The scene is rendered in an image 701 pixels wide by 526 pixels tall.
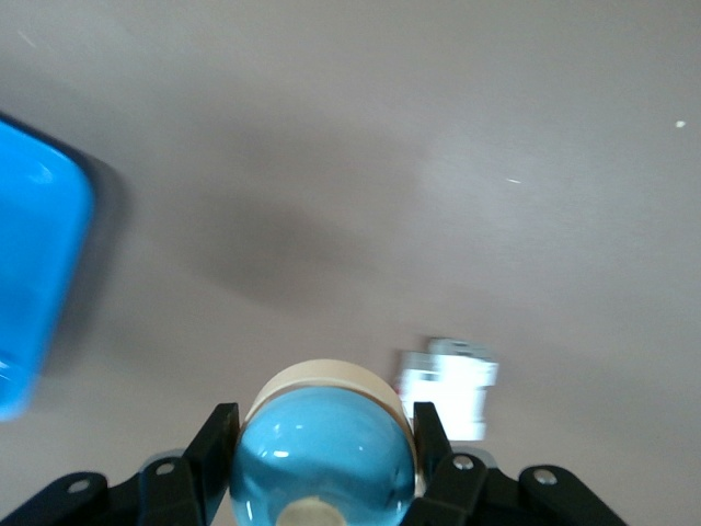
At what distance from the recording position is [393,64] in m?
0.320

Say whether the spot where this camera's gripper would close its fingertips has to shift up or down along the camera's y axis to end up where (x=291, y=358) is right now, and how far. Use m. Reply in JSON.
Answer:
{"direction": "down", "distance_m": 0.026}

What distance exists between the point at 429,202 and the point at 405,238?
35mm

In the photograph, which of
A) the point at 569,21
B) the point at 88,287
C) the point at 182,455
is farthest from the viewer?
the point at 88,287

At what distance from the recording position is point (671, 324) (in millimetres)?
352

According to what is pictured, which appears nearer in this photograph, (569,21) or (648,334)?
(569,21)

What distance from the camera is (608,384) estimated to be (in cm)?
36.9

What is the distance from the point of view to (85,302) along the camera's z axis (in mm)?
385

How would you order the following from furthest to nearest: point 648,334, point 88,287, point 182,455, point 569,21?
point 88,287 > point 648,334 > point 569,21 > point 182,455

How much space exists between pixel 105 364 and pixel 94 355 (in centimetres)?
1.3

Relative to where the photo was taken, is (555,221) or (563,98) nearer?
(563,98)

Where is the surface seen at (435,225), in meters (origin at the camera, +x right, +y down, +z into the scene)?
(0.067, -0.032, 0.347)

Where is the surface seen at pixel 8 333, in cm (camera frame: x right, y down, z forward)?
(-32.4, 6.5, 39.4)

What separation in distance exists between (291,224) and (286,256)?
0.094ft

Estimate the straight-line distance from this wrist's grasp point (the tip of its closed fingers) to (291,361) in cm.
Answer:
22.7

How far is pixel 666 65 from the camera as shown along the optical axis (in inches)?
12.09

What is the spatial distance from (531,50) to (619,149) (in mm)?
101

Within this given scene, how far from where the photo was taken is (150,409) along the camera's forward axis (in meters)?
0.407

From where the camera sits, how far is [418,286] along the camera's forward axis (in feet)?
1.183

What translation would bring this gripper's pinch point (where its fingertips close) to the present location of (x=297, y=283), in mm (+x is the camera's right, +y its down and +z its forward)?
(-37, -44, 203)

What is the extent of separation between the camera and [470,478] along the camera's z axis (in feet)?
0.343

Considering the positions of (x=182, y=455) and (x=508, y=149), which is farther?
(x=508, y=149)

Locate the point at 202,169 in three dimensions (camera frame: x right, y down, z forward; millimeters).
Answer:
(-125, -79, 349)

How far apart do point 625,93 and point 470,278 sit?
180mm

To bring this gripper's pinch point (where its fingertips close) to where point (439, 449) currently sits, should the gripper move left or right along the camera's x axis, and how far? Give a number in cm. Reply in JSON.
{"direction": "right", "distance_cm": 3.6}

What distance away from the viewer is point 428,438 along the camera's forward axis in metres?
0.127

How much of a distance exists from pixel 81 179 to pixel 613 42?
0.416 meters
